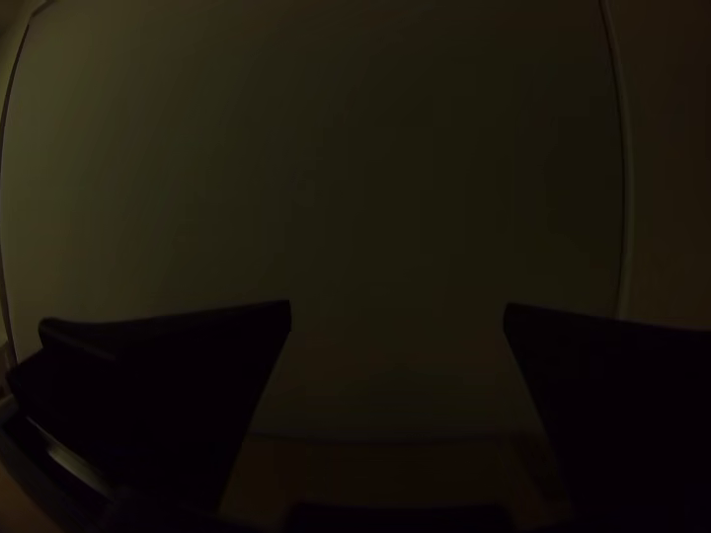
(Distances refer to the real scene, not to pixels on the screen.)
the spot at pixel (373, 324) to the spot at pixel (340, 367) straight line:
10.6 centimeters
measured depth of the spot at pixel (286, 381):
61.9 centimeters
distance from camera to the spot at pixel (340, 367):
60.9 centimeters
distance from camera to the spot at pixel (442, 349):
59.5 centimeters
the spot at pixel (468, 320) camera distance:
58.6 centimeters
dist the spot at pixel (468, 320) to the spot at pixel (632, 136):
53.2 centimeters
